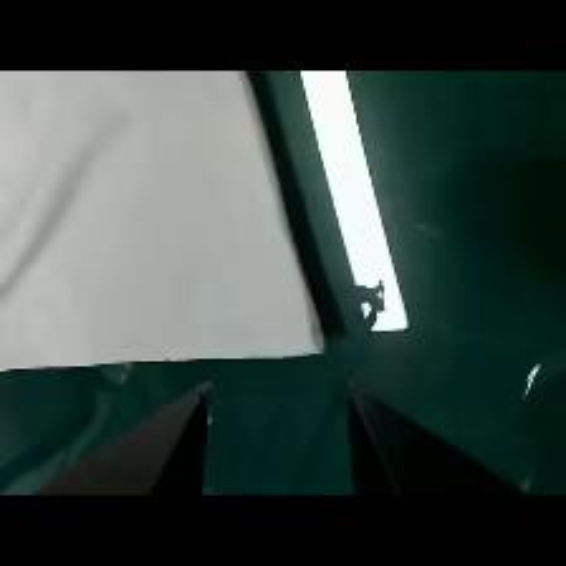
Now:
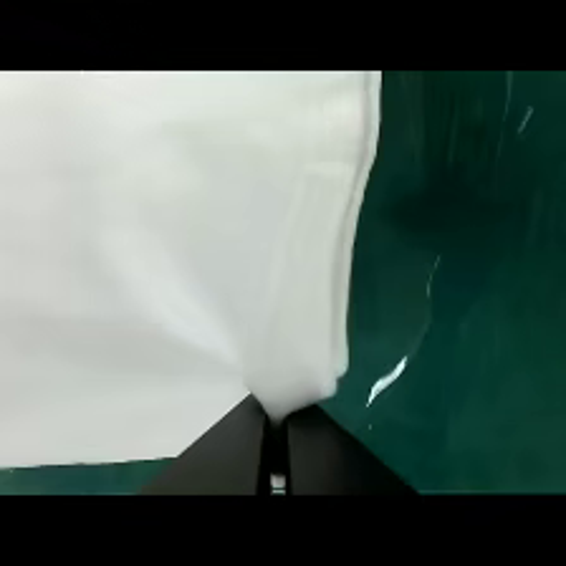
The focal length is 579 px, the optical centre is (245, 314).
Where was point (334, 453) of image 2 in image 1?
on the gripper
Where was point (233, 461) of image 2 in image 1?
on the gripper
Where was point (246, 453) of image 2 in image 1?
on the gripper
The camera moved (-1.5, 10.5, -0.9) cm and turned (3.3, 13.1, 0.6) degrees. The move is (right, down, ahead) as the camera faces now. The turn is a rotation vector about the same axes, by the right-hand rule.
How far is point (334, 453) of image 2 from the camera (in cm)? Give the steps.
Same point in image 1: it moves with the camera, so can't triangulate
Estimated depth ≈ 11.9 cm
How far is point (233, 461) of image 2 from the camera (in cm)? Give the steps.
Same point in image 1: it moves with the camera, so can't triangulate
Estimated depth ≈ 11.6 cm
